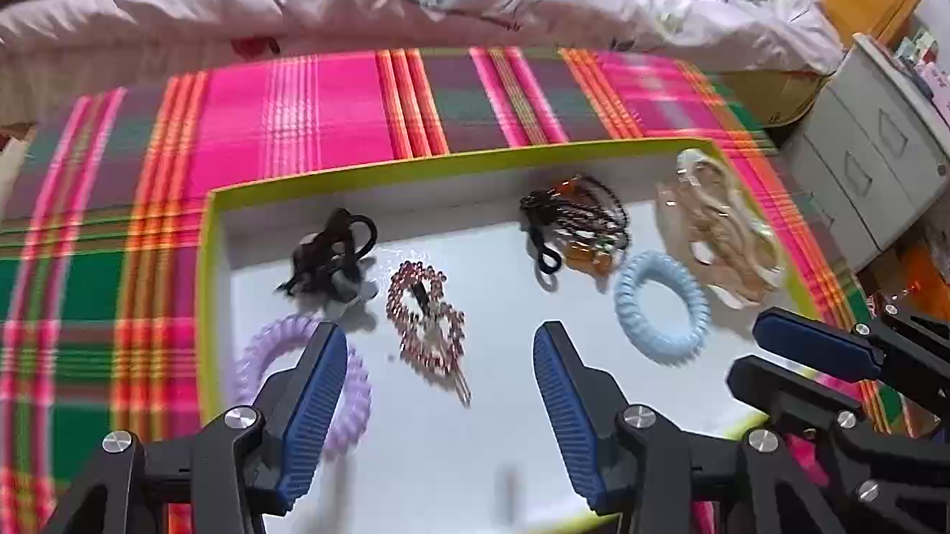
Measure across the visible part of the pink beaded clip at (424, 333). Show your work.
Actual size ~ 2.7 cm
Endpoints: (399, 335), (463, 330)
Size in the image = sqrt((463 - 399)**2 + (335 - 330)**2) = 64 px
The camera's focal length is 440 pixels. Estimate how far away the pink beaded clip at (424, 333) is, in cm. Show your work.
Depth = focal length * actual size / size in the image = 440 * 2.7 / 64 = 18.6 cm
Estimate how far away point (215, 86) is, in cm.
24.7
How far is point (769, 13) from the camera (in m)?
0.725
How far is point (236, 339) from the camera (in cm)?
16.0
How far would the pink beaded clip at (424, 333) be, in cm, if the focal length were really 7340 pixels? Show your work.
Depth = focal length * actual size / size in the image = 7340 * 2.7 / 64 = 309.7 cm
